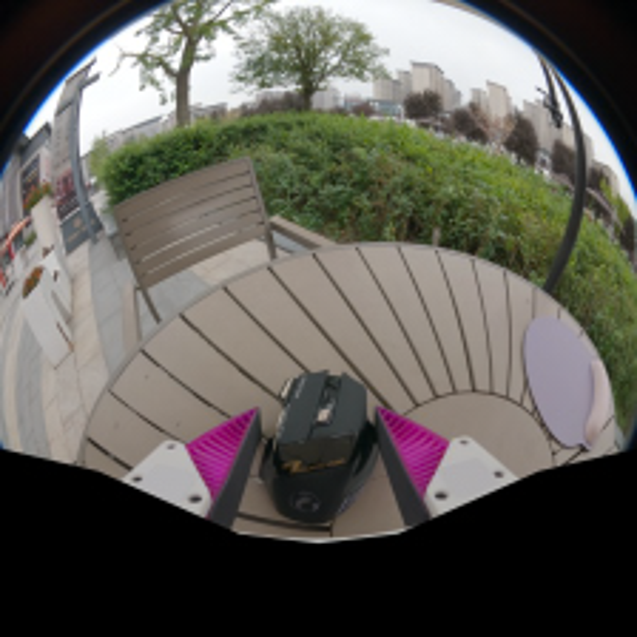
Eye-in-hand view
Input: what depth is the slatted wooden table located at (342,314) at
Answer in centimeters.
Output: About 29.3 cm.
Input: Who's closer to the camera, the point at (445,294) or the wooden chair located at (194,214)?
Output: Closer: the point at (445,294)
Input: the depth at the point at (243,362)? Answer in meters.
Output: The point at (243,362) sits about 0.245 m away.
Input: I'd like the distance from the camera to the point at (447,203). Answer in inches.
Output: The depth is 51.2 in.
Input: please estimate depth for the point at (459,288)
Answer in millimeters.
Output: The point at (459,288) sits about 327 mm away.
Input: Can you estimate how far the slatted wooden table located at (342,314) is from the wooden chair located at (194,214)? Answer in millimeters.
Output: It's about 632 mm.
